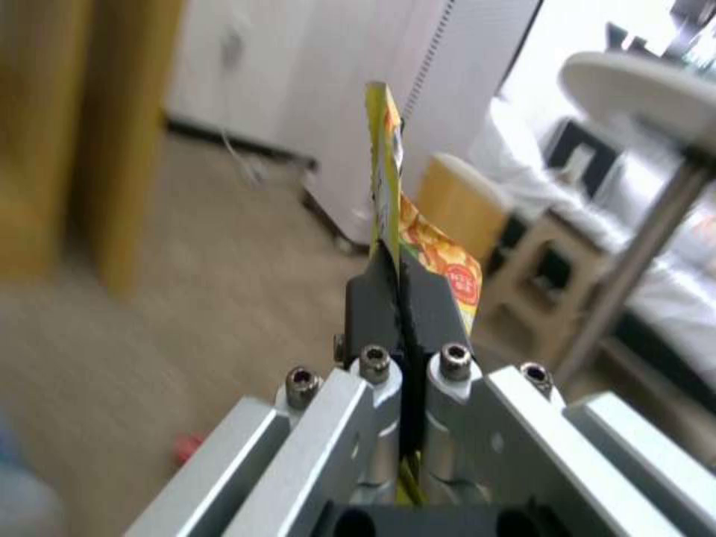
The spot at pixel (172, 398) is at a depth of 55.6 cm.
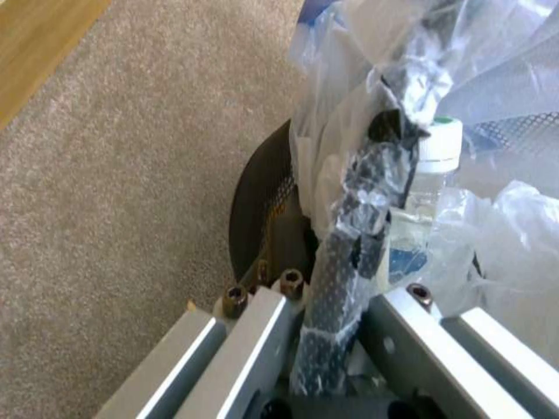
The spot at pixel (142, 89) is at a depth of 33.8 cm.
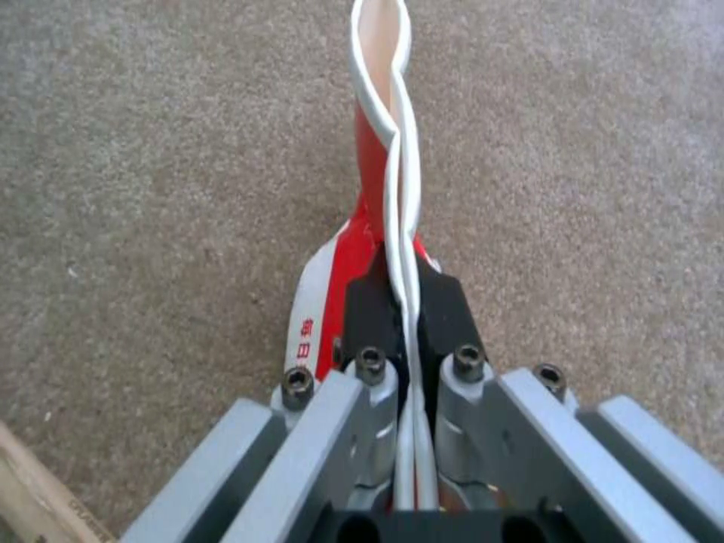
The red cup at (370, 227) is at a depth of 15.9 cm.
